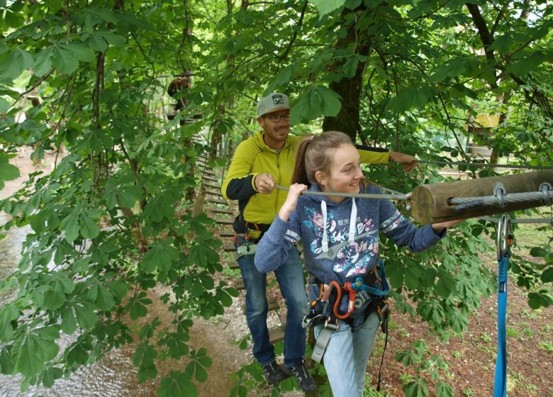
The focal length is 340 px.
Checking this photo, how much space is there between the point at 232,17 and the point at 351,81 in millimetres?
982

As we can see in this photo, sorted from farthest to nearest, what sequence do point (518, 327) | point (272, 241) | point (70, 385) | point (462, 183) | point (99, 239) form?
point (518, 327) → point (70, 385) → point (99, 239) → point (272, 241) → point (462, 183)

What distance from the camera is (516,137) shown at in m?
2.69

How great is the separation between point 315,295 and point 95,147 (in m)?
1.60

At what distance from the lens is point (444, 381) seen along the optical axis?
4645mm

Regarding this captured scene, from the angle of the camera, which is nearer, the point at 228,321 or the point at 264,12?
the point at 264,12

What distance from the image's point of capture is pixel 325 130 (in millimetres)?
2602

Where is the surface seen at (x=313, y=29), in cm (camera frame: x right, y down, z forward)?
(30, -141, 287)

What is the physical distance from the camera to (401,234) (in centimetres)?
163

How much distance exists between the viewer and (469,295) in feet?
9.65

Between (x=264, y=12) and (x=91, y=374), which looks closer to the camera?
(x=264, y=12)

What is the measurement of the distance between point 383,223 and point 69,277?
1.81m

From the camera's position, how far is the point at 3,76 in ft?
4.39

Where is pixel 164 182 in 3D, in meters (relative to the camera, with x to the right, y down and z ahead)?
(-0.82, -0.12, 2.50)

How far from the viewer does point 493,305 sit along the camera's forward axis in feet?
20.7

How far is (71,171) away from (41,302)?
949 mm

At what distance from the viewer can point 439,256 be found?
2.45 meters

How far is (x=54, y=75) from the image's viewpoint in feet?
9.70

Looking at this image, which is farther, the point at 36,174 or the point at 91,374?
the point at 91,374

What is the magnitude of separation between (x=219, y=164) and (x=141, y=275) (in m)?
1.12

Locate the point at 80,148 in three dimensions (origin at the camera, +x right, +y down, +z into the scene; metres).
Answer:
(-1.20, -0.31, 2.11)

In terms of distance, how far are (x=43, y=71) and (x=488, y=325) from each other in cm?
683

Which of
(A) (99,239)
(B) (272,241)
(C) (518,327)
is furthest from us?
(C) (518,327)
